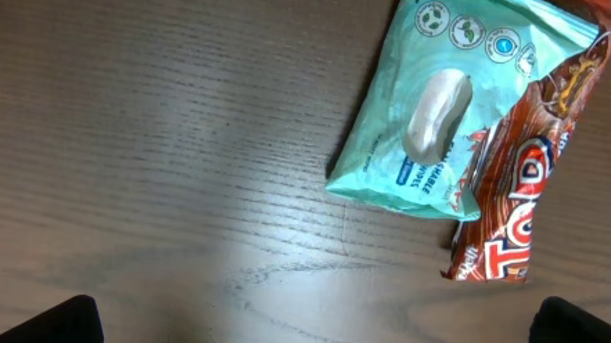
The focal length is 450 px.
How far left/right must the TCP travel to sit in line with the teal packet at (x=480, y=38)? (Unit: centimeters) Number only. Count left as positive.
-6.6

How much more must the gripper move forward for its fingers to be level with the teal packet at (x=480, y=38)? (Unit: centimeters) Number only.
11.2

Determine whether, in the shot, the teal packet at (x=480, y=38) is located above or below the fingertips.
above

